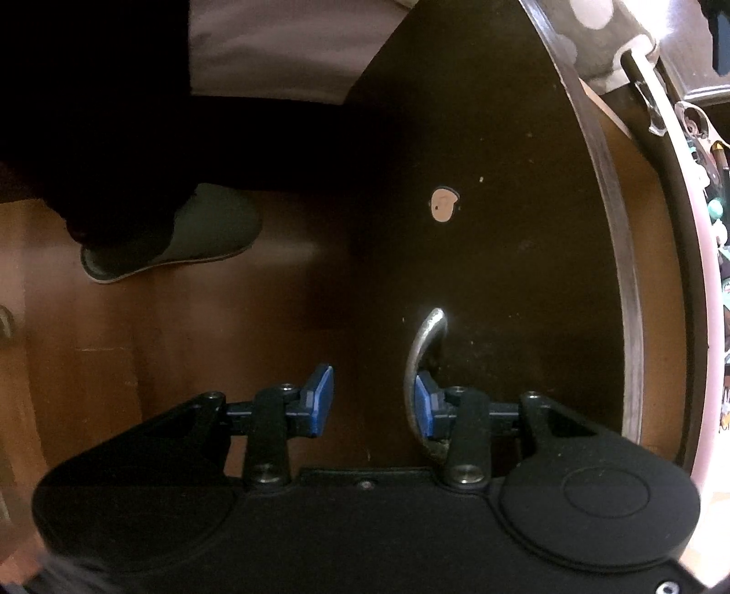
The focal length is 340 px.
What is the distance between point <281, 467> and point <447, 562>, measured point to point? The real-world distance between point <281, 467> and point <447, 562> is approximately 3.9 cm.
Tell me the distance from the viewpoint to point <281, 467>. Along the camera's viewing axis, point <281, 467> is 6.2 cm out.
Estimate the distance that separates point <178, 335> and point <554, 492>. The 3D distance between point <178, 335> and point <554, 492> comes to 42.5 cm.
Check the photo: how much farther is point <468, 433> than point <447, 562>? Compared with point <447, 562>, point <468, 433> is farther from the lens by 4.3 cm.
Depth reading at point <554, 492>? Measured from the camera, point <554, 492> is 4.6 cm away.
Less than 25 cm between the lens and point <167, 261>? (yes/no) No
closer one? point <277, 51> / point <178, 335> Of point <277, 51> and point <178, 335>, the lower depth value goes to point <277, 51>.
